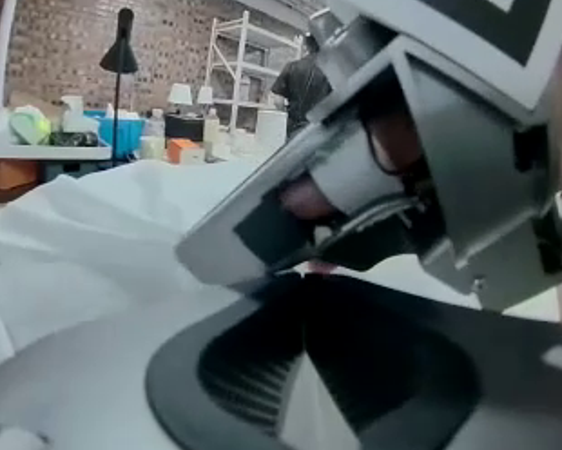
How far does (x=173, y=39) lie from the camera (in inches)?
95.44

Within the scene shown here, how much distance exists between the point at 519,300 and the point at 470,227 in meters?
0.072

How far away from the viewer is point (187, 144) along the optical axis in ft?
3.059

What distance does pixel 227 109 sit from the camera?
3.134 m

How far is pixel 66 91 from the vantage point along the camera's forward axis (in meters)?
1.984

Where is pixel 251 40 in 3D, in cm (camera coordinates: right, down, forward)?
(-39.8, -222.1, 284.0)

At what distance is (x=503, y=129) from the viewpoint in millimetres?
60

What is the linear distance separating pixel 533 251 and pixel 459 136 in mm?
76

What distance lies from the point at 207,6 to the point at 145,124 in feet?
8.381

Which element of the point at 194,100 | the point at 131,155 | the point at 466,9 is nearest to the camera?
the point at 466,9

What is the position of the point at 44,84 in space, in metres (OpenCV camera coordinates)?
(-2.183, -1.095, 1.828)

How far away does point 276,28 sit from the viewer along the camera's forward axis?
127.09 inches

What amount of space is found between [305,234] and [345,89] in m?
0.056

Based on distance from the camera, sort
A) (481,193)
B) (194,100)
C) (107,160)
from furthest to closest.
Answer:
(194,100), (107,160), (481,193)

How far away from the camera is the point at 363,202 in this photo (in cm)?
9.7

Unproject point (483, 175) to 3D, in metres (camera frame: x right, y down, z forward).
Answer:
(0.058, -0.011, 0.068)

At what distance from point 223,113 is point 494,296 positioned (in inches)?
134.80

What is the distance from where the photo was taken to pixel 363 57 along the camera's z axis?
75 millimetres

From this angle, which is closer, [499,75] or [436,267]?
[499,75]

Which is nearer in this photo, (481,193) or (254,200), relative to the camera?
(481,193)

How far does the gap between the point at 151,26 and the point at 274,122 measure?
2.338m

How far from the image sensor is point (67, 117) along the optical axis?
653 millimetres

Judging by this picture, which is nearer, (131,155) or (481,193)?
(481,193)
